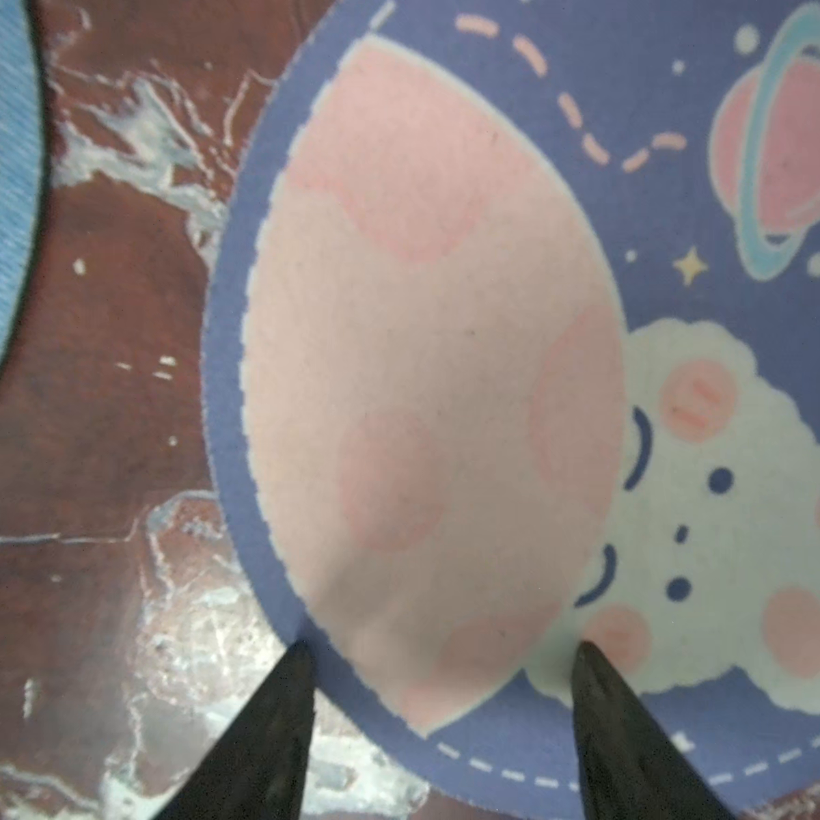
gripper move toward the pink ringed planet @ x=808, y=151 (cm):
6.6 right; 8.9 up; 3.1 forward
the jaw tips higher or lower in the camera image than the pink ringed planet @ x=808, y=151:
lower
